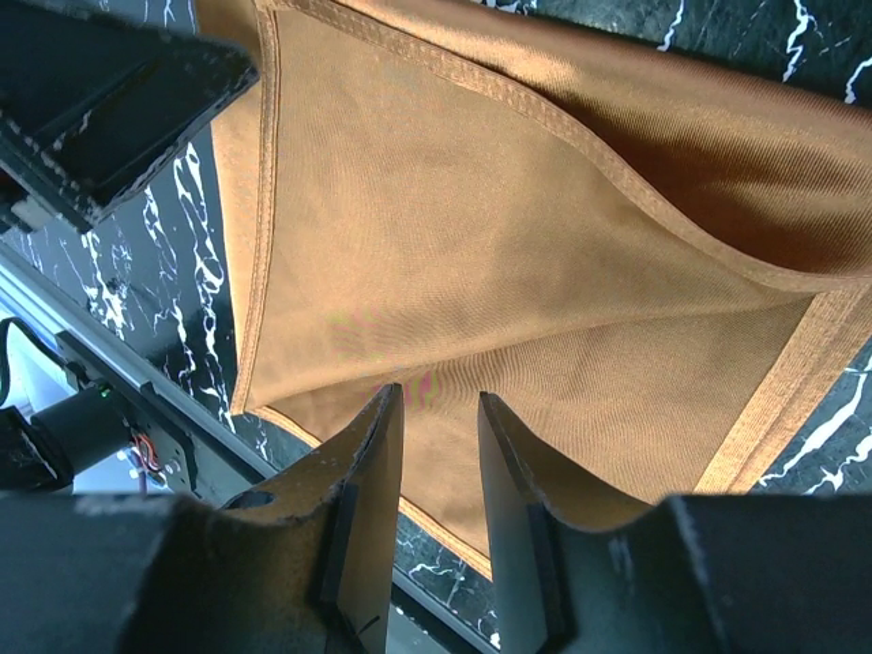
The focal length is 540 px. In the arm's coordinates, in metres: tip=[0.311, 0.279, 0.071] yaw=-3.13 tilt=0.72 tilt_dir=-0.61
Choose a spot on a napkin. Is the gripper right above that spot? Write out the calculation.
Napkin: at (477, 203)
Where the gripper would land: (532, 323)
Offset right in the picture: about -0.023 m
Offset up in the picture: about 0.041 m
Picture right, in the arm's axes = (cos(yaw), sin(yaw)) = (cos(-3.13), sin(-3.13)) = (-1.000, -0.012)
Picture up, in the arm's axes = (-sin(yaw), cos(yaw)) = (0.012, -1.000)
Move = offset right * picture right + offset up * picture up = -0.023 * (-1.000, -0.012) + 0.041 * (0.012, -1.000) = (0.023, -0.041) m
Target = tip + move = (0.311, 0.279) + (0.023, -0.041) = (0.334, 0.238) m
Distance to move = sqrt(0.023^2 + (-0.041)^2) = 0.047 m
Lined up (within 0.02 m)? 0.047 >= 0.02, so no
